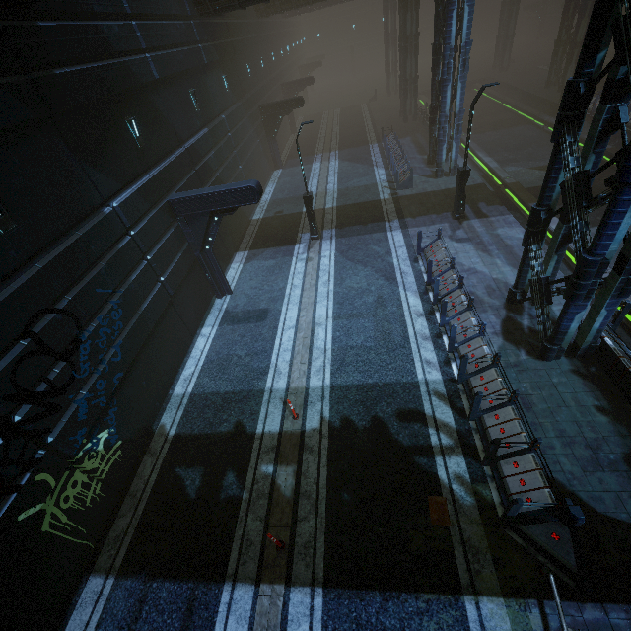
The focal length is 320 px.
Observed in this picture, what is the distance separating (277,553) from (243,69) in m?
28.5

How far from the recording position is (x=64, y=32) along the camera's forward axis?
836 cm

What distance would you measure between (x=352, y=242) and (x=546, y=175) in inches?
366

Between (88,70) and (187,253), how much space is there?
6.17 m

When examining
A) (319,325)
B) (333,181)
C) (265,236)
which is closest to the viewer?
(319,325)

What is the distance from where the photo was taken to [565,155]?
7.61 metres

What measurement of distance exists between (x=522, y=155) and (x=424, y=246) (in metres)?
16.1

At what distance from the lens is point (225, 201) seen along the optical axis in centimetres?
1193

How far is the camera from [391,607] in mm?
6262

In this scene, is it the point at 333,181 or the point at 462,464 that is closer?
the point at 462,464

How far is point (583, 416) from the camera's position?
26.9 ft

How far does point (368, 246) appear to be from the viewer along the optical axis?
1609cm

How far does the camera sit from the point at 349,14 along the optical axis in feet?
191

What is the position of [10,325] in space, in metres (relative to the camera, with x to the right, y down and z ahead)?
(-6.24, 0.21, 6.45)

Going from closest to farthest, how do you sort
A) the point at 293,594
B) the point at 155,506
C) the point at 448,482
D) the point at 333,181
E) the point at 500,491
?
the point at 293,594, the point at 500,491, the point at 448,482, the point at 155,506, the point at 333,181

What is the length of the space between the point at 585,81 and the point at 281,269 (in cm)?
1225

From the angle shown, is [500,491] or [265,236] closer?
[500,491]

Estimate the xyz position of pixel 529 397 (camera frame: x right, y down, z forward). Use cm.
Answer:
(600, 230, 882)

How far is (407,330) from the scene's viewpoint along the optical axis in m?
11.5

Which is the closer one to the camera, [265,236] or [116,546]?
[116,546]

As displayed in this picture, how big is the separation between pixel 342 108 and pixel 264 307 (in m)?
39.7

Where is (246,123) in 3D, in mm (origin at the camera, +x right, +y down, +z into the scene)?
(-4785, -13391, 22031)

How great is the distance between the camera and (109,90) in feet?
32.0
